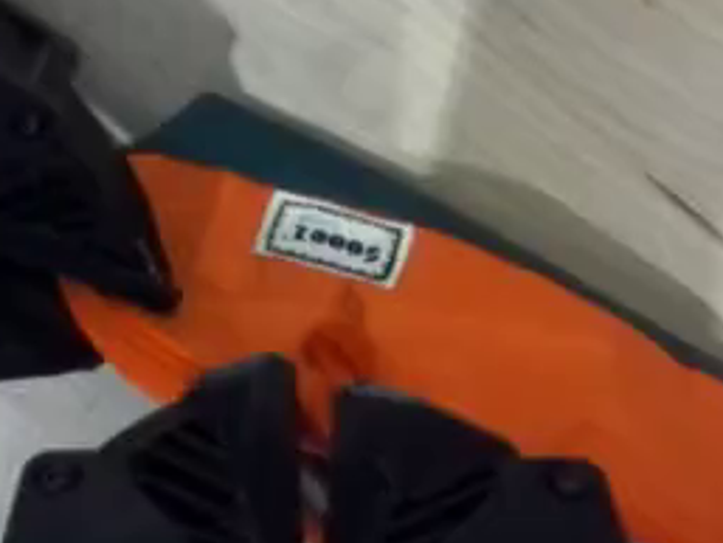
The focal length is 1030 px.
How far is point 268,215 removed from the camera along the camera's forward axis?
0.842 feet

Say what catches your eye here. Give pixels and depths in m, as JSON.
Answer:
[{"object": "bag", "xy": [578, 398], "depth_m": 0.233}]

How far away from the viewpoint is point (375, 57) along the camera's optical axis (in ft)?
0.931

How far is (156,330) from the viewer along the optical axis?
226 mm

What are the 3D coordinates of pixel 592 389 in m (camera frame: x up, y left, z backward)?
(-0.027, -0.052, -0.235)

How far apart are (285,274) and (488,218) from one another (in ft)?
0.246

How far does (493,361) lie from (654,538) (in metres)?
0.052

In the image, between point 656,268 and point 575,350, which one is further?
point 656,268

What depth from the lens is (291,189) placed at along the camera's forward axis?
26.4 cm

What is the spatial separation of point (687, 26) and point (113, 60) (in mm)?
155

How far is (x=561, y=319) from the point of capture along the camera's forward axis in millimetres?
247

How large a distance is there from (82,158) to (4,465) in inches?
7.05

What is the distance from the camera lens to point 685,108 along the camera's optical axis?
0.281 m

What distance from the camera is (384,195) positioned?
0.278 metres

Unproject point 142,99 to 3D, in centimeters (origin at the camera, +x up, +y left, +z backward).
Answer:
(4.9, 6.3, -29.3)

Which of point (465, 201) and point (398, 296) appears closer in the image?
point (398, 296)

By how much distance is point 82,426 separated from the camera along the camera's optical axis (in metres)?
0.329

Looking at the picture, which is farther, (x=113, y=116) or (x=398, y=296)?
(x=113, y=116)
